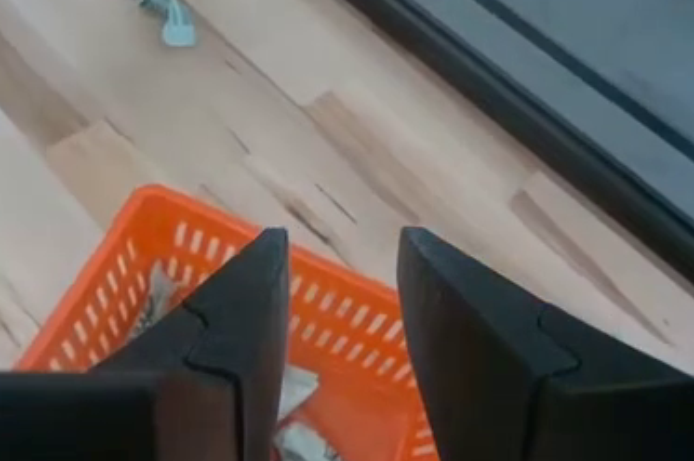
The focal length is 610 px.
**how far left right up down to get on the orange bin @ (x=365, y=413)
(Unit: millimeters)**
You'd go 22 mm to the right and 136 mm down.

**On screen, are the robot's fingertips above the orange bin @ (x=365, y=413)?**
Yes.

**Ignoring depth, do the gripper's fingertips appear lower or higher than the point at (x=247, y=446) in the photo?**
In the photo, the gripper's fingertips appear higher than the point at (x=247, y=446).

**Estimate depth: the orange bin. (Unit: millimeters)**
Roughly 251 mm from the viewpoint.

